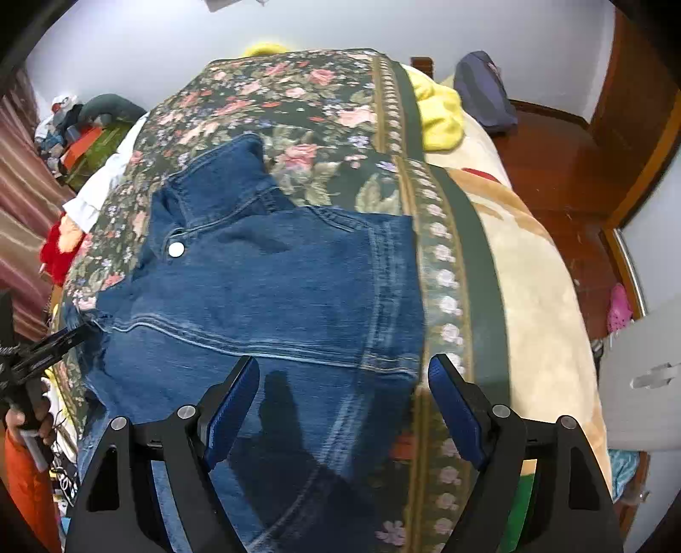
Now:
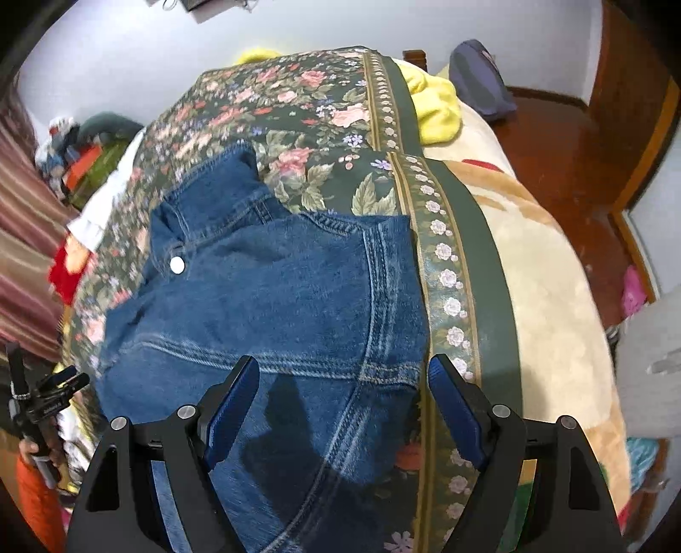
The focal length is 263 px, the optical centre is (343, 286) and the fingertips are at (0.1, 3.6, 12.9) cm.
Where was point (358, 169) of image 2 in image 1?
[364, 169]
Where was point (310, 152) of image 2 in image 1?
[317, 149]
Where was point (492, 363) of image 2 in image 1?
[484, 361]
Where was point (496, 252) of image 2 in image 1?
[490, 257]
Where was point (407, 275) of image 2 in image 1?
[410, 272]
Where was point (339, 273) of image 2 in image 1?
[344, 267]
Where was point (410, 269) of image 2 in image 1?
[412, 266]
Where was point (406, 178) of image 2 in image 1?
[410, 181]
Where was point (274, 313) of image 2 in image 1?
[278, 302]
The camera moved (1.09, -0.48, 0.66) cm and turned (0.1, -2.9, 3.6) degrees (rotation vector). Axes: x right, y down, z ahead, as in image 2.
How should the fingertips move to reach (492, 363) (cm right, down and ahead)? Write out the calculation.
Match in image 1: (484, 361)
Lens distortion: large, but it has little effect on this depth
Without the rotation = (484, 361) rotated by (-0.1, 2.9, -3.6) degrees = (506, 354)
Shift in x = 506 - 492 = 14 px
Pixels from centre = 506 - 343 = 163 px
Depth = (focal length × move right - pixels from centre × move ahead) / shift = (263 × 1.09 - 163 × 0.66) / 14 = (286.67 - 107.58) / 14 = 179.09 / 14 = 12.8 cm
Right of the camera ≈ 8.5 cm
Down from the camera ≈ 4.4 cm
From the fingertips = (right, down, depth) - fingertips = (8.5, 4.4, 12.8) - (0.1, 3.6, 12.9) = (8.4, 0.8, -0.1) cm
If I closed now, would that point be between the fingertips? no
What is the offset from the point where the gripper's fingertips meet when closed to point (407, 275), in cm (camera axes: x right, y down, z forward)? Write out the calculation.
Match in image 1: (410, 272)
Lens distortion: small
Without the rotation = (410, 272) rotated by (-0.1, 2.9, -3.6) degrees = (423, 268)
Shift in x = 423 - 407 = 16 px
Pixels from centre = 423 - 343 = 80 px
Depth = (focal length × move right - pixels from centre × move ahead) / shift = (263 × 1.09 - 80 × 0.66) / 16 = (286.67 - 52.8) / 16 = 233.87 / 16 = 14.6 cm
Right of the camera = (x - centre x) × depth / focal length = (407 - 343) × 14.6 / 263 = 3.6 cm
Down from the camera = (y - centre y) × depth / focal length = (275 - 286) × 14.6 / 263 = -0.6 cm
From the fingertips = (right, down, depth) - fingertips = (3.6, -0.6, 14.6) - (0.1, 3.6, 12.9) = (3.5, -4.2, 1.7) cm
If I closed now, would that point be between the fingertips? no
